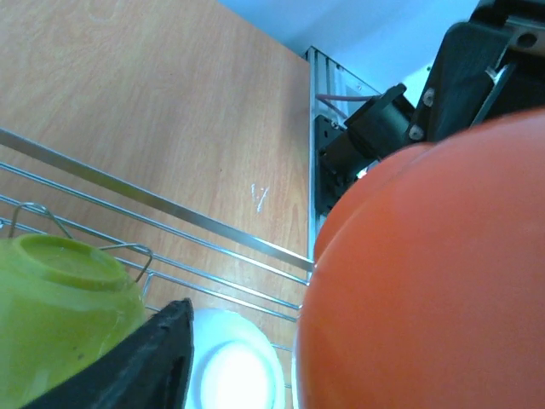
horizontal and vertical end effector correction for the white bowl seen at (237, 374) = 22 mm left and 111 mm down
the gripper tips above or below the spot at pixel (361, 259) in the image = below
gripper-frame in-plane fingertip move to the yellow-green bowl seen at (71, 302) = 92 mm left and 35 mm down
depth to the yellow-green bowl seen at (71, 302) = 151 mm
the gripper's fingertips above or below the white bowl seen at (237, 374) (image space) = above
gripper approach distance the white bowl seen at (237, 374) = 65 mm
